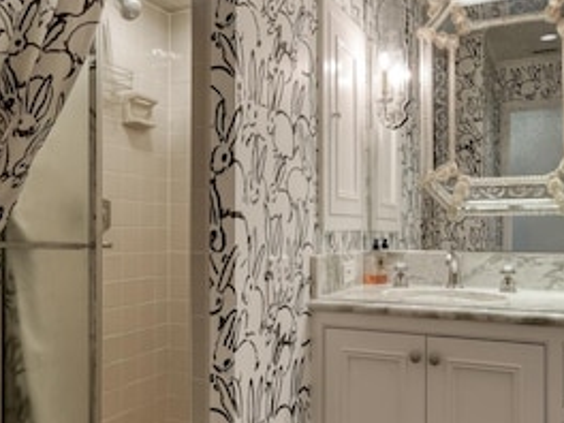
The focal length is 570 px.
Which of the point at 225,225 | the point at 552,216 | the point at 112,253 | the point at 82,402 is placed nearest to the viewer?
the point at 225,225

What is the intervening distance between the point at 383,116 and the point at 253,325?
122 cm

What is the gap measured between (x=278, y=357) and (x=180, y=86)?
1736 millimetres

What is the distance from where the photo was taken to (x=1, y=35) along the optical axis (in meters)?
1.66

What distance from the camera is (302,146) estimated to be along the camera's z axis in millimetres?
1771

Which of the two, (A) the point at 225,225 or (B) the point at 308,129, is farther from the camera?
(B) the point at 308,129

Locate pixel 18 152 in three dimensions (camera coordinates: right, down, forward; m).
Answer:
(-0.73, -0.16, 1.62)

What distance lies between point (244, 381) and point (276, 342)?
0.65 ft

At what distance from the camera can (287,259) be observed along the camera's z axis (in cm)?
167

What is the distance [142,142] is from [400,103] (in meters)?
1.24

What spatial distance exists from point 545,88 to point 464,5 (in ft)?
1.51

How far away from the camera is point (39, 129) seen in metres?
1.59

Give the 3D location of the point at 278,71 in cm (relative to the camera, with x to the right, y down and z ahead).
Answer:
(-1, -40, 163)

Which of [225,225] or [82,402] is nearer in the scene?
[225,225]

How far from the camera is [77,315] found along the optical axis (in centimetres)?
177

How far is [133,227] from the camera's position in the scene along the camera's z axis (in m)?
2.69

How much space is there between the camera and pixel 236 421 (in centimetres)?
139

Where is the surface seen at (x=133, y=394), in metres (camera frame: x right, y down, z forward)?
(-0.67, 0.83, 2.62)

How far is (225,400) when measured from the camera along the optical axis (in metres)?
1.39

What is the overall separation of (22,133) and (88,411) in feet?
2.77

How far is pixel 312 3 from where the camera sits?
1854 mm

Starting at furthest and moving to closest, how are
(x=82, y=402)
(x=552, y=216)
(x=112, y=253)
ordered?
(x=112, y=253), (x=552, y=216), (x=82, y=402)
